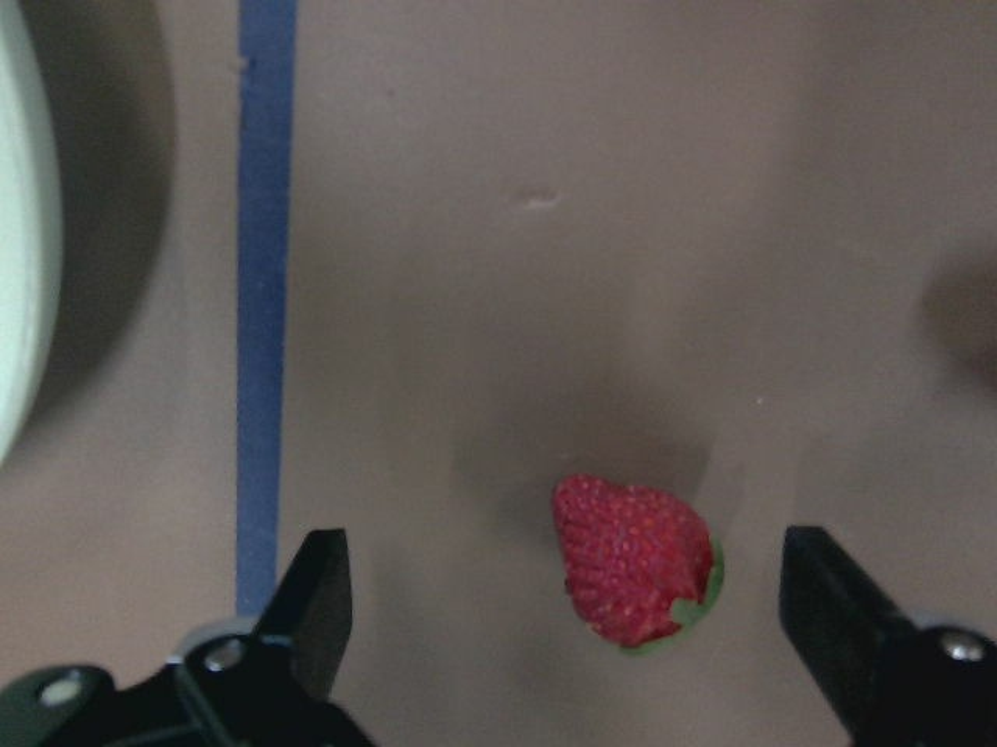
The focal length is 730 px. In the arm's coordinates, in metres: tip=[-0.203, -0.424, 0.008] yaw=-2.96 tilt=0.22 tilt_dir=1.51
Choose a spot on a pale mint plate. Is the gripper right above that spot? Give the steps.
Pale mint plate: at (28, 178)
Going straight down, the gripper lands at: (563, 547)
Offset right in the picture ≈ -0.081 m
Offset up in the picture ≈ 0.084 m
Picture right, in the arm's axes = (cos(yaw), sin(yaw)) = (cos(-2.96), sin(-2.96)) = (-0.984, -0.181)
Picture up, in the arm's axes = (-sin(yaw), cos(yaw)) = (0.181, -0.984)
Move = offset right × picture right + offset up × picture up = -0.081 × (-0.984, -0.181) + 0.084 × (0.181, -0.984) = (0.095, -0.068) m
New position = tip + move = (-0.203, -0.424) + (0.095, -0.068) = (-0.108, -0.492) m
Length of the move = √(0.095² + (-0.068)²) = 0.117 m
Lined up (within 0.02 m)? 0.117 ≥ 0.02, so no
